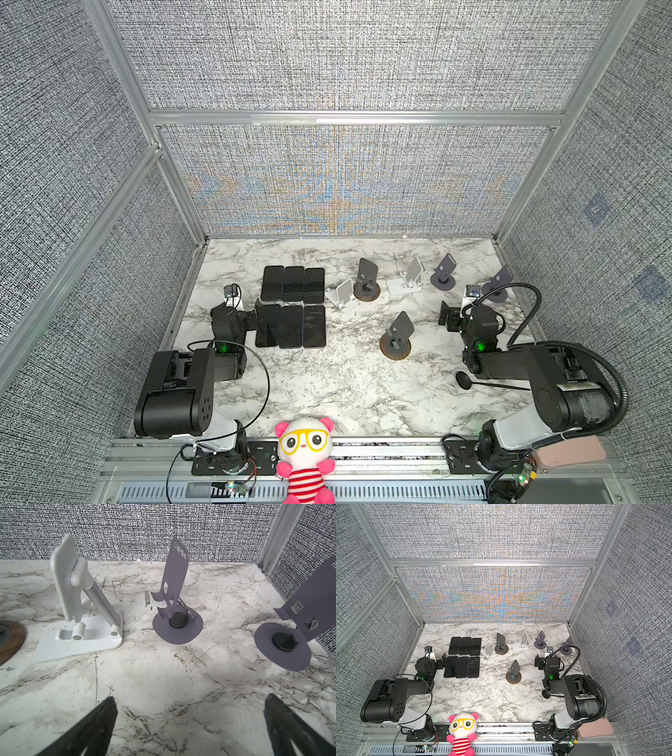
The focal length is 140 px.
1. Needed: the hand-frame displacement taking the fingertips to the tall white stand at (77,602). Give it in metres. Answer in JSON. Use signs: + is left and up and forward.
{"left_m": 0.123, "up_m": 0.035, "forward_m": 0.096}
2. lateral offset of the corner purple stand at (330,595) from the gripper fingers (metres)? Answer in JSON. Positive means left.
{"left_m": -0.158}
3. What's the approach-axis offset to the corner purple stand at (330,595) from the fingertips (metres)? Answer in JSON.
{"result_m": 0.085}
4. camera image wise should i go up or down to be aiming at the corner purple stand at (330,595)
Answer in JSON.
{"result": "up"}
